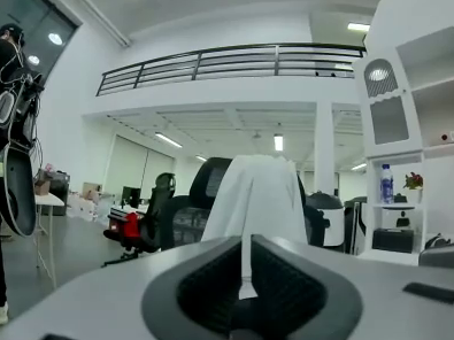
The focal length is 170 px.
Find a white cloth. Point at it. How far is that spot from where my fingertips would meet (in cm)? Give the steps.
Where the fingertips would meet: at (259, 233), depth ≈ 11.0 cm
White cloth: at (258, 200), depth ≈ 47.0 cm
Ahead = object depth − fingertip depth = 47.0 − 11.0 = 36.0 cm
Right of the fingertips ≈ 2.0 cm
Down from the fingertips ≈ 7.5 cm
Distance = √(ahead² + right² + down²) = √(36.0² + 2.0² + 7.5²) = 36.8 cm
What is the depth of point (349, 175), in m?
5.083
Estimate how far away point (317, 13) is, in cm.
327.2
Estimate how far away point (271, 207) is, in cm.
46.4
